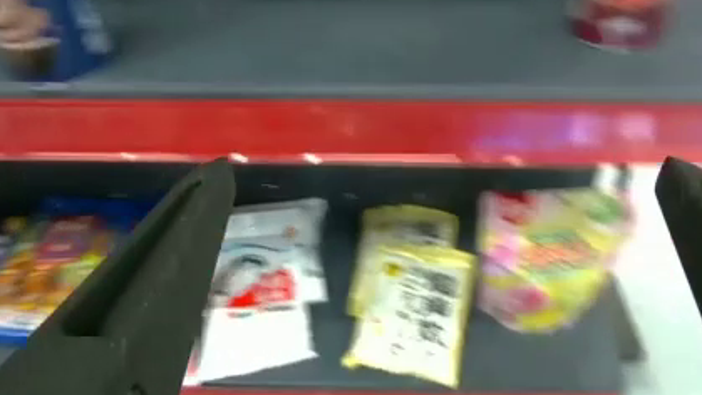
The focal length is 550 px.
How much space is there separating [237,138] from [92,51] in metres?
0.116

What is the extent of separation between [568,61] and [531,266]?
1.045 ft

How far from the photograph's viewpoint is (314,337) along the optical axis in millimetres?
714

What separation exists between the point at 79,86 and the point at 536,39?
313 millimetres

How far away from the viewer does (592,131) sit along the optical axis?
1.128ft

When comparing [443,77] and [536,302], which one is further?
[536,302]

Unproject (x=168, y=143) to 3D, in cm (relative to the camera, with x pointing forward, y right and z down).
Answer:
(36.9, -11.6, -3.5)

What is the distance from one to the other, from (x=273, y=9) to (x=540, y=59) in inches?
8.55

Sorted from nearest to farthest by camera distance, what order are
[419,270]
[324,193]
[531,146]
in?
[531,146], [419,270], [324,193]

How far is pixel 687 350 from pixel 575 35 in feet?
3.570

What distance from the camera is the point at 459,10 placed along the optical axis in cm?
43.3

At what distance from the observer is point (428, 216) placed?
831mm

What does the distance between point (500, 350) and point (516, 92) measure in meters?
0.439

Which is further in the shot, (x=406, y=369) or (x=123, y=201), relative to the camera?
(x=123, y=201)

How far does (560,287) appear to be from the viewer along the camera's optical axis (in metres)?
0.643

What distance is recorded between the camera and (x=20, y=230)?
2.835 ft

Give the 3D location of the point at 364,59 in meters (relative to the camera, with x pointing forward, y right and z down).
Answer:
(0.381, 0.011, -0.095)

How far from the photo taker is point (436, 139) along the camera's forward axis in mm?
351

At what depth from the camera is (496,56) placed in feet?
1.236

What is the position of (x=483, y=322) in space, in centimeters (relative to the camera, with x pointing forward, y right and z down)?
(71.4, 17.6, 16.4)

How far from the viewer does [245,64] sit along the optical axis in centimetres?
38.5

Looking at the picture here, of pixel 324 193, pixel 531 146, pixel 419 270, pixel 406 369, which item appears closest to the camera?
pixel 531 146
